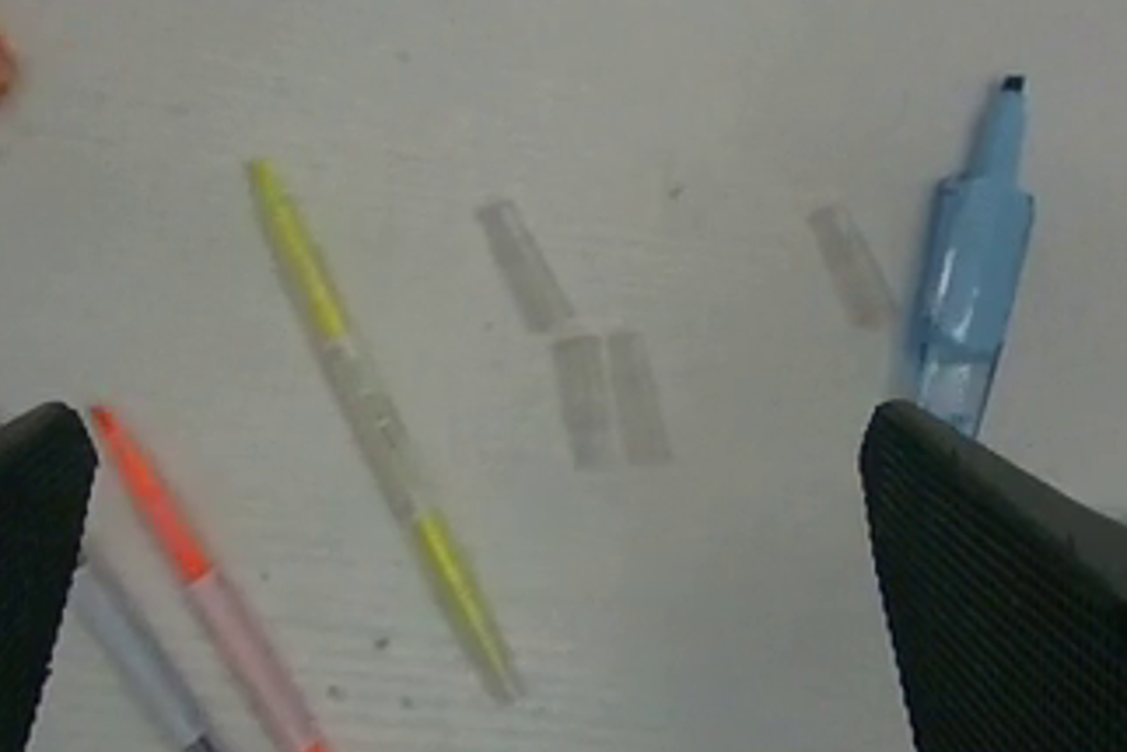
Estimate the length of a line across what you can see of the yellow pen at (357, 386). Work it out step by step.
Physical size: about 14.4 cm
Endpoints: (251, 162), (506, 699)
Apparent size = sqrt((506 - 251)^2 + (699 - 162)^2) = 594 px
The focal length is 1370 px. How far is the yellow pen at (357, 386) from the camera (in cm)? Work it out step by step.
Depth = focal length * physical size / apparent size = 1370 * 14.4 / 594 = 33.2 cm
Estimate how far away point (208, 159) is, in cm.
31.6
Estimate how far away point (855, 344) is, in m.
0.363
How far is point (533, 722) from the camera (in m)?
0.339
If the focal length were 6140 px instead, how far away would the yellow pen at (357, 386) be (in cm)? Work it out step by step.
Depth = focal length * physical size / apparent size = 6140 * 14.4 / 594 = 148.8 cm
